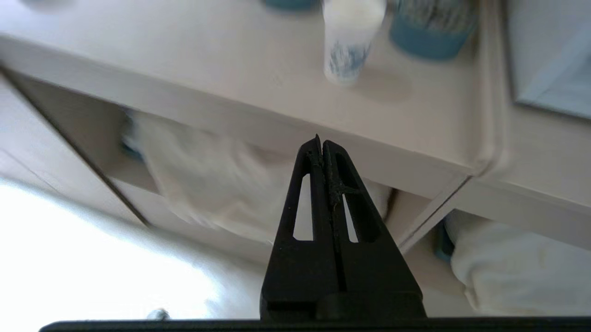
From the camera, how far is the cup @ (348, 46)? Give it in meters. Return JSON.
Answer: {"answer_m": 0.371}
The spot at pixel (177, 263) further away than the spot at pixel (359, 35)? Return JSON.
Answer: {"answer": true}
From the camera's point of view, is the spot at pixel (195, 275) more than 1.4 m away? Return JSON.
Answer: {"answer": false}
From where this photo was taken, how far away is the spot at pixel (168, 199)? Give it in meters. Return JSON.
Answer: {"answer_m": 0.843}
